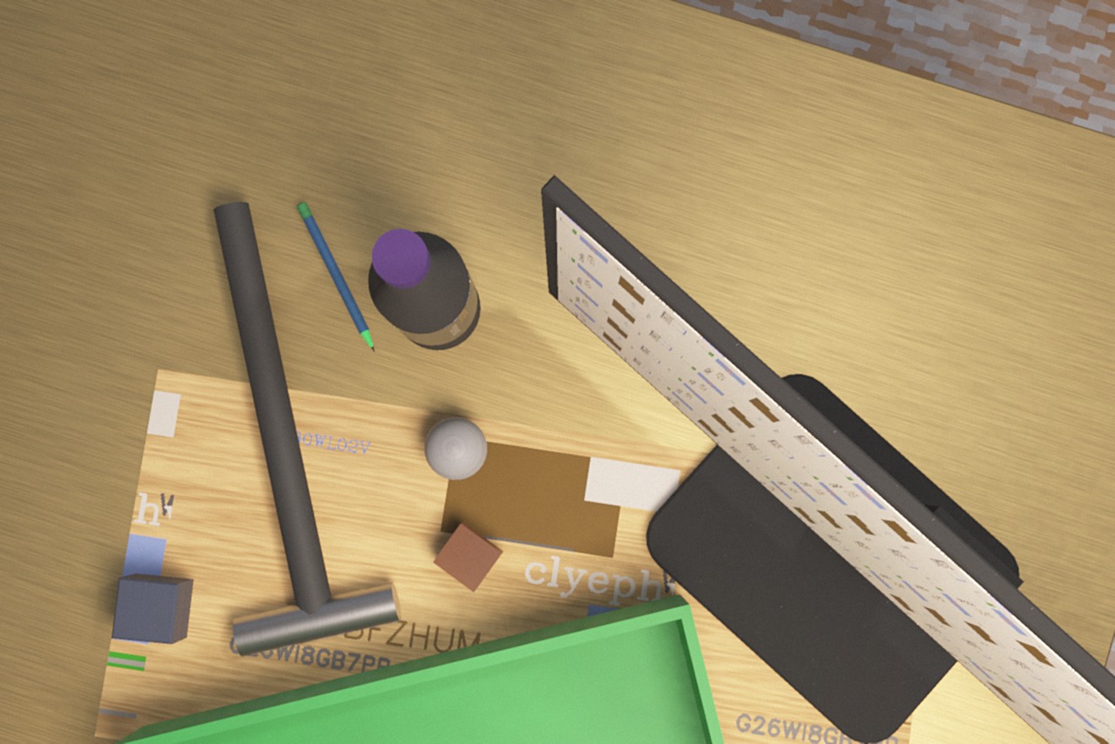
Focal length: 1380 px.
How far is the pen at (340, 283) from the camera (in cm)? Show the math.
Physical size ≈ 11.6 cm
Edges: (300, 203), (374, 351)
Apparent size = √((374 − 300)² + (351 − 203)²) = 165 px
Distance = focal length × physical size / apparent size = 1380 × 11.6 / 165 = 97.0 cm
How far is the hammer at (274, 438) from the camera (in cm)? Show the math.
Physical size ≈ 30.3 cm
Edges: (222, 205), (320, 638)
Apparent size = √((320 − 222)² + (638 − 205)²) = 444 px
Distance = focal length × physical size / apparent size = 1380 × 30.3 / 444 = 94.2 cm
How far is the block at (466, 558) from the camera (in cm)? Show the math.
Physical size ≈ 3.4 cm
Edges: (453, 577), (483, 536)
Apparent size = √((483 − 453)² + (577 − 536)²) = 51 px
Distance = focal length × physical size / apparent size = 1380 × 3.4 / 51 = 92.0 cm
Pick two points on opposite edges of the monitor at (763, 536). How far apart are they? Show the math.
Physical size ≈ 16.9 cm
Edges: (702, 606), (866, 422)
Apparent size = √((866 − 702)² + (606 − 422)²) = 246 px
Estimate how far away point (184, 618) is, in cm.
94.2
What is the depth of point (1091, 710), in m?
0.598
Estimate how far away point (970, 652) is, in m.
0.758
